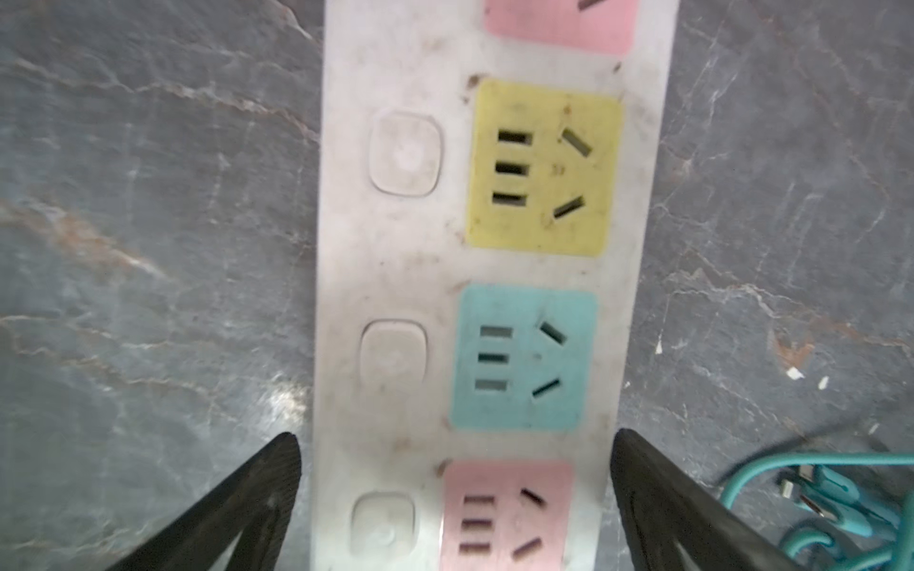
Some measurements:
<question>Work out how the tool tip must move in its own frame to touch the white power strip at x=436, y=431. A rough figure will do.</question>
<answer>left 0 centimeters / up 2 centimeters / back 1 centimeter</answer>
